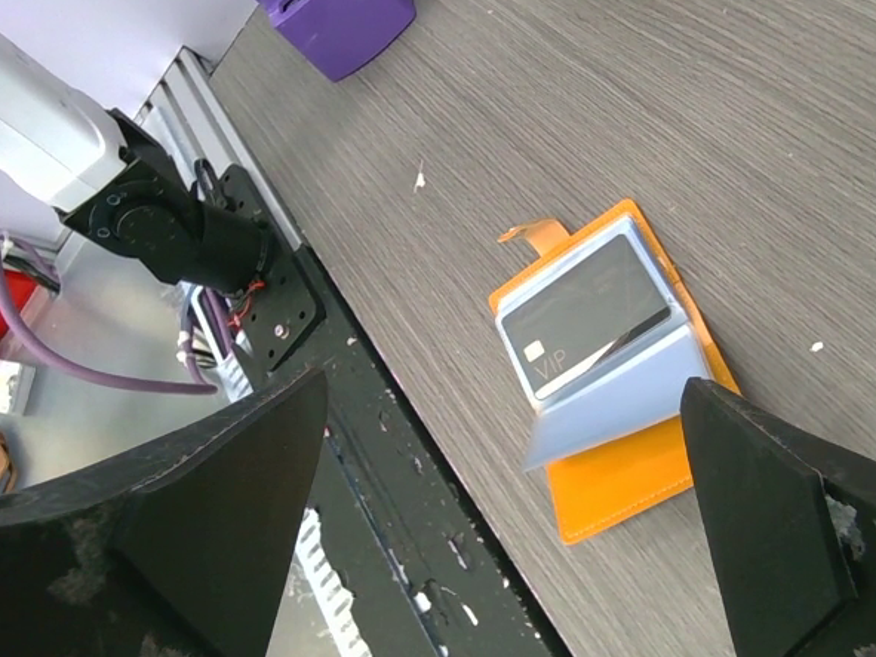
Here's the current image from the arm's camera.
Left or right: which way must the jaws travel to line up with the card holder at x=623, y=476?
That's right.
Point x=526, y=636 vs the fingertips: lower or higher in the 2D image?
Point x=526, y=636 is lower in the 2D image.
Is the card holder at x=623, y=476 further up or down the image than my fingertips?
The card holder at x=623, y=476 is further down in the image.
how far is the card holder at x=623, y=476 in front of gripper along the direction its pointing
Roughly 0.048 m ahead of the tips.
